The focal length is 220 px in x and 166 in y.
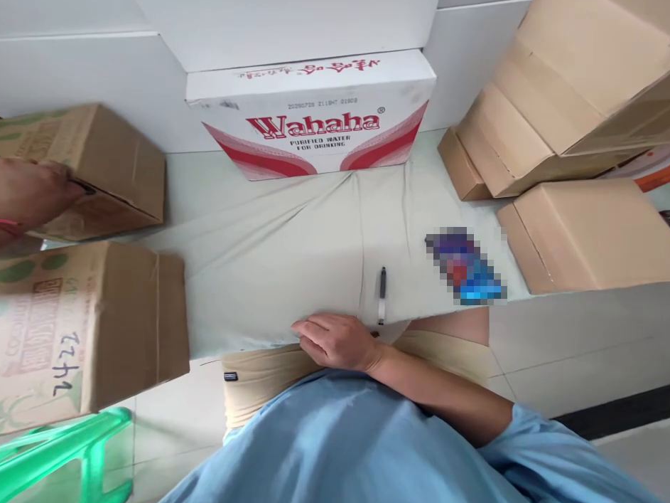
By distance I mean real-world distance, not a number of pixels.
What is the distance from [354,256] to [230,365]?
1.072 feet

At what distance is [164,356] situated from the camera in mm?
309

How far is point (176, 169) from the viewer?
19.91 inches

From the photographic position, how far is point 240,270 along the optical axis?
39.8 cm

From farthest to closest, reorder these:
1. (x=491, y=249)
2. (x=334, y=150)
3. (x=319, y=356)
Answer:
(x=334, y=150) → (x=491, y=249) → (x=319, y=356)

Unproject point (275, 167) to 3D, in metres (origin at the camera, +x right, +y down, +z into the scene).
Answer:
(-0.113, -0.215, 0.452)

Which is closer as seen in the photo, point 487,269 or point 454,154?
point 487,269

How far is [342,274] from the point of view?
0.385 metres

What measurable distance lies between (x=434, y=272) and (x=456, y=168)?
0.896 ft

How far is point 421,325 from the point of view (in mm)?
475

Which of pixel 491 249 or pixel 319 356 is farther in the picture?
pixel 491 249

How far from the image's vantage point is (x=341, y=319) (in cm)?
32.0

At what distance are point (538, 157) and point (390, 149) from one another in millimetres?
244

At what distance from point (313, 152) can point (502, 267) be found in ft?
1.401

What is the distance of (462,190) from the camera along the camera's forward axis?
415 millimetres

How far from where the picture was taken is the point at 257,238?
419 millimetres

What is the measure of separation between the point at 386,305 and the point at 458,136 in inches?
16.85

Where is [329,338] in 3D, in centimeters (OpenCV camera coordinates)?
(-0.7, 14.7, 28.7)

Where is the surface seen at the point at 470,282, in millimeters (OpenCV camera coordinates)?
(242, 72, 380)

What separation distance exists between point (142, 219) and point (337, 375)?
1.501 feet

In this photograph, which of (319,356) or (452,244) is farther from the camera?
(452,244)

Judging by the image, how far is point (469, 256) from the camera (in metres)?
0.380

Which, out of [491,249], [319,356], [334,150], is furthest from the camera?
[334,150]
